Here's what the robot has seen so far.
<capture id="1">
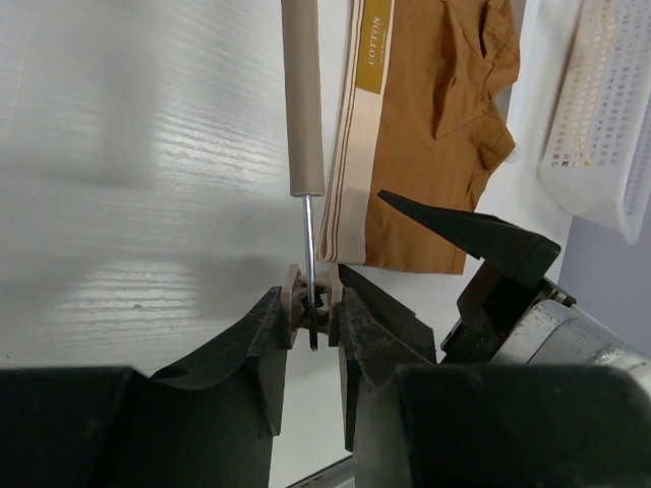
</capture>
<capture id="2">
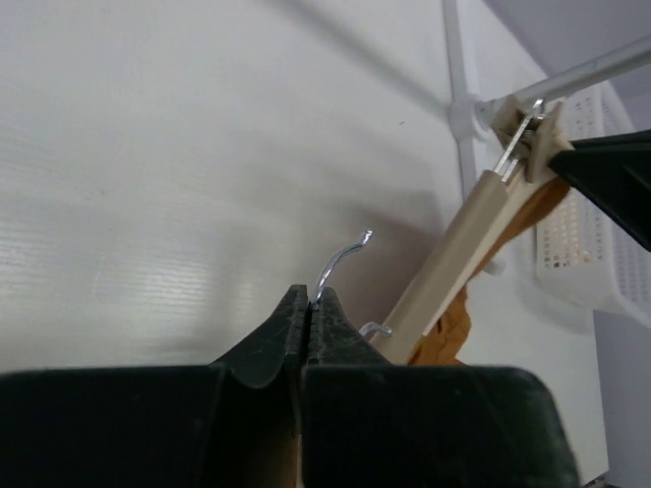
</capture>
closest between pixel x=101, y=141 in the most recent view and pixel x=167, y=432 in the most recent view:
pixel x=167, y=432 in the most recent view
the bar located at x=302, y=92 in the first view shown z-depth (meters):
0.12
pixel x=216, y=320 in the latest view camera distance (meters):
0.24
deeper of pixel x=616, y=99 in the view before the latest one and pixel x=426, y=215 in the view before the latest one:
pixel x=616, y=99 in the view before the latest one
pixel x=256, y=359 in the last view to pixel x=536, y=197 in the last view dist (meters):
0.23
